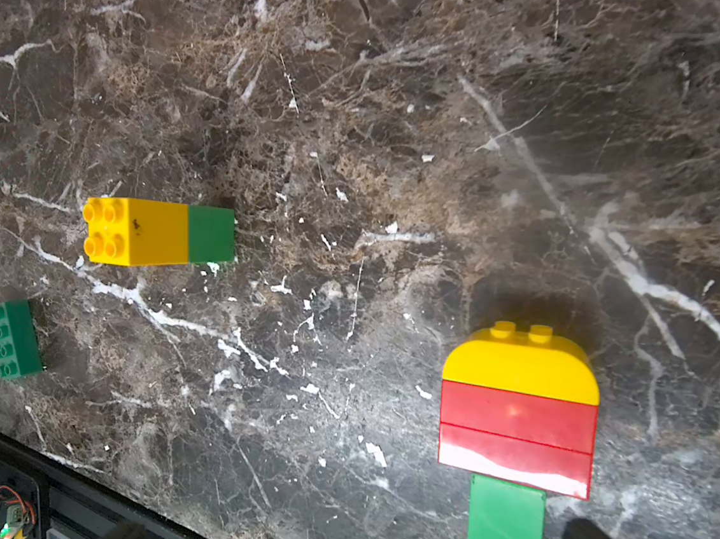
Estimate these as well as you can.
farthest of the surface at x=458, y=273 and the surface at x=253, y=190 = The surface at x=253, y=190.
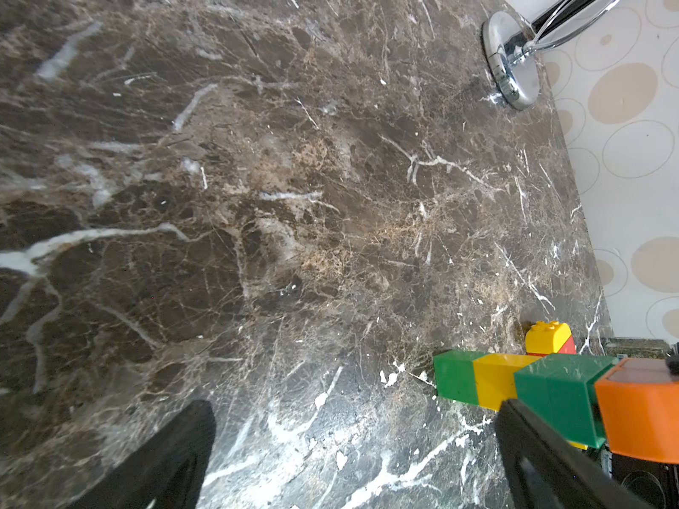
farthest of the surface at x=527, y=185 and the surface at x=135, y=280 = The surface at x=527, y=185.
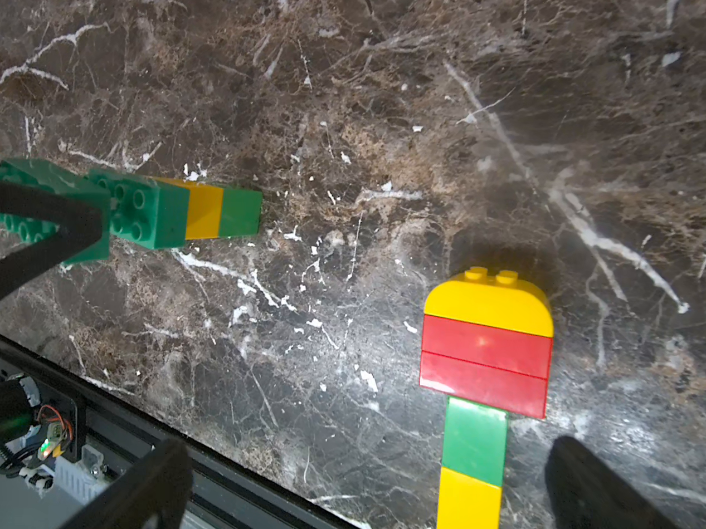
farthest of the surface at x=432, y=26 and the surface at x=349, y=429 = The surface at x=349, y=429.
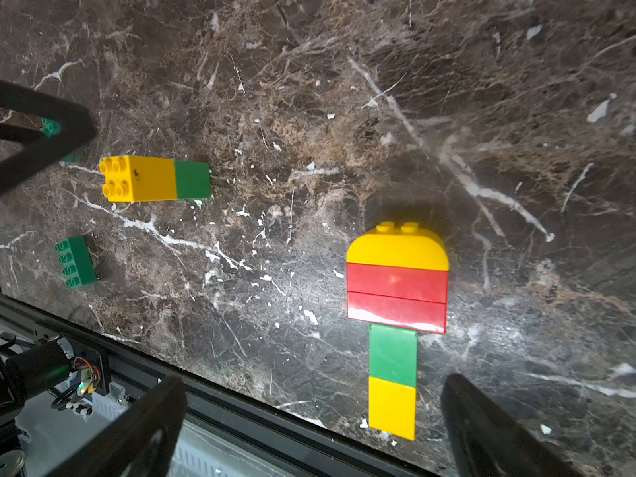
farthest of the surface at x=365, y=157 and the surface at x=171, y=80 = The surface at x=171, y=80.
